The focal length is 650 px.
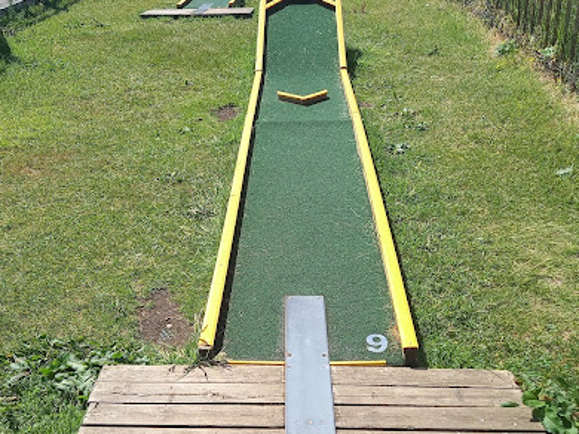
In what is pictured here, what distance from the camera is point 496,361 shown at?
11.6 ft

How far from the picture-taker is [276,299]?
3.87 meters

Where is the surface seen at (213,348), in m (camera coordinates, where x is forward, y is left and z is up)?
(3.44, 0.41, -0.70)

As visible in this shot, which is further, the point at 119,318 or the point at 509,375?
the point at 119,318

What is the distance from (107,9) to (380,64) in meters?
6.68

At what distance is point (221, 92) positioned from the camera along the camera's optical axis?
8037 millimetres

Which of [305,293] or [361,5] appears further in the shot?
[361,5]

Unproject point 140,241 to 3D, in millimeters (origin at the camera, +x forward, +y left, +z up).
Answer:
(4782, 1104, -182)

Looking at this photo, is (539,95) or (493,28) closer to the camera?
(539,95)

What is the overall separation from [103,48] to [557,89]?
6.51m

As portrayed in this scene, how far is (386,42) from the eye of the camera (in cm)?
974

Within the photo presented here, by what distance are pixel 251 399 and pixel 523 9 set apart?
22.8 ft

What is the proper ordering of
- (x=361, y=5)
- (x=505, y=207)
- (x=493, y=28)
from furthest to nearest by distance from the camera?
1. (x=361, y=5)
2. (x=493, y=28)
3. (x=505, y=207)

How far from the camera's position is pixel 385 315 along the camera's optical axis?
12.3 ft

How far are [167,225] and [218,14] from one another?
26.1ft

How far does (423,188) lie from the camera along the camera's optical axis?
548 cm

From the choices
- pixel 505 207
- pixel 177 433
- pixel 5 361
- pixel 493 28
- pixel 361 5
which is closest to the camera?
pixel 177 433

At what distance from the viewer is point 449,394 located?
313 centimetres

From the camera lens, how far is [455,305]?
13.1 feet

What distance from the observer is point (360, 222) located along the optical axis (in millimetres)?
4734

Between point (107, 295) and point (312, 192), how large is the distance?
185cm

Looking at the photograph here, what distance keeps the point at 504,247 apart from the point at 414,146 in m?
1.92

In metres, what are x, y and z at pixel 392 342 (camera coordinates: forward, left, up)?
(3.53, -0.56, -0.68)
